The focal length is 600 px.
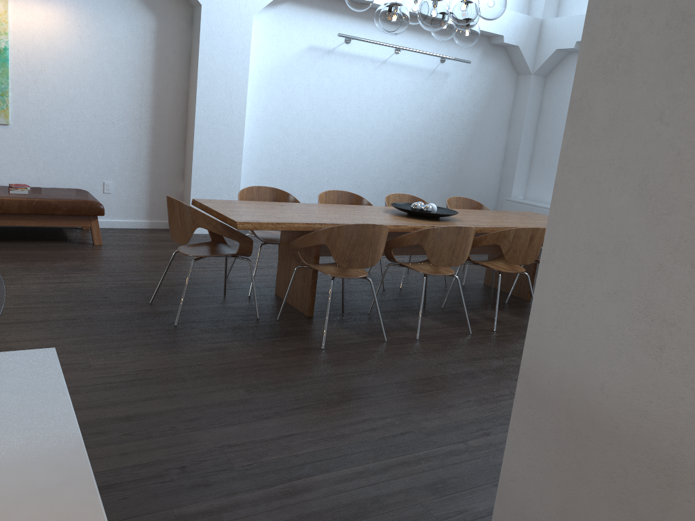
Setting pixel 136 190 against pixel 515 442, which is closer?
pixel 515 442

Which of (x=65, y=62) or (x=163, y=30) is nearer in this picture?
(x=65, y=62)

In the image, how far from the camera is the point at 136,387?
309 cm

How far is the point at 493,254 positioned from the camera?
578 centimetres

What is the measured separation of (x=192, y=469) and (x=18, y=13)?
550cm

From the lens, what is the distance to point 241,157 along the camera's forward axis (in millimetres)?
7201

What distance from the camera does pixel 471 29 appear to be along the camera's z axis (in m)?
5.29

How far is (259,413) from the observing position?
2.97 meters

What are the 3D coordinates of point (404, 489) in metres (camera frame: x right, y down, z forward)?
(0.23, 0.94, 2.47)

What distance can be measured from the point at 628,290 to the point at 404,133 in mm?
7382

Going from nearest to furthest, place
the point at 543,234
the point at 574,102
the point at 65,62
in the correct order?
the point at 574,102 < the point at 543,234 < the point at 65,62

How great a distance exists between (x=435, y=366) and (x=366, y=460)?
50.9 inches

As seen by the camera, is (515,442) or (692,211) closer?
(692,211)

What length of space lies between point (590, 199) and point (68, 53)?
243 inches

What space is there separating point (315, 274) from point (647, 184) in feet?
10.4

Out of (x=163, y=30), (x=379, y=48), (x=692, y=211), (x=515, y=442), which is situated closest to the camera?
(x=692, y=211)

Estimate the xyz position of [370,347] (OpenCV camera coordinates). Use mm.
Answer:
(153, 587, 4049)

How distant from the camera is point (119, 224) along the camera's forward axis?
6940 mm

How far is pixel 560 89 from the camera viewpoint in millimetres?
9191

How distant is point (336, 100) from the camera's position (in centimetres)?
799

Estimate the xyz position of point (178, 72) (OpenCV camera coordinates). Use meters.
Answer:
(-1.94, -2.14, 6.88)

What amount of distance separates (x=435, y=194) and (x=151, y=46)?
15.0 feet

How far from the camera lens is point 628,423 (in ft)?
5.09
